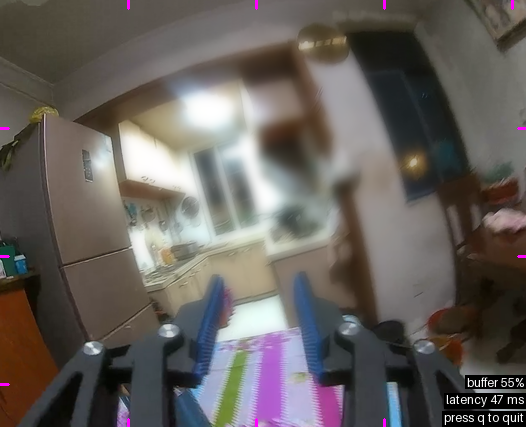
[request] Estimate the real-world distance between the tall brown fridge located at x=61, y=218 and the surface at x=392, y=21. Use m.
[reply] 2.56 meters.
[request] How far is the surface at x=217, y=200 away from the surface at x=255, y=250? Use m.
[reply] 1.04 meters.
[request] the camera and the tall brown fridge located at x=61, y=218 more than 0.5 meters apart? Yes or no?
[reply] Yes.
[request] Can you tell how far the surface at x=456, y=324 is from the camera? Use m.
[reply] 1.13 meters.
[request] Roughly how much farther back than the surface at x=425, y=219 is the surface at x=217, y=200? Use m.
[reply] 2.27 meters.
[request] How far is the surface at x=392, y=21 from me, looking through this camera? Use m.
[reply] 1.46 meters.
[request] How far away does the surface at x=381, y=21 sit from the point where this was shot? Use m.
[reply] 1.46 meters.
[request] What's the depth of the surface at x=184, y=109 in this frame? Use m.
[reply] 2.47 meters.
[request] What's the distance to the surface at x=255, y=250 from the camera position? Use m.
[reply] 3.18 meters.
